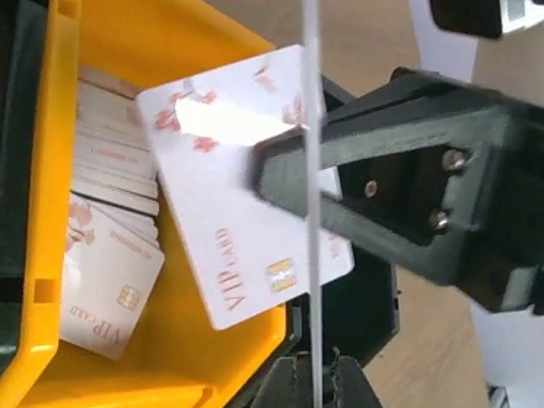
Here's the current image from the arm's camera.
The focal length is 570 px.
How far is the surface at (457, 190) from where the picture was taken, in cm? 18 cm
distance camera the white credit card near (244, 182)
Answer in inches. 7 in
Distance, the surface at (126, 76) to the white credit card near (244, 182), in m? 0.13 m
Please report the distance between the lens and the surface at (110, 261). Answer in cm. 26 cm
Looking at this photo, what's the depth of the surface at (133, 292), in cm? 27 cm
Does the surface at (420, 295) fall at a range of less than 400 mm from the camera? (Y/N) N
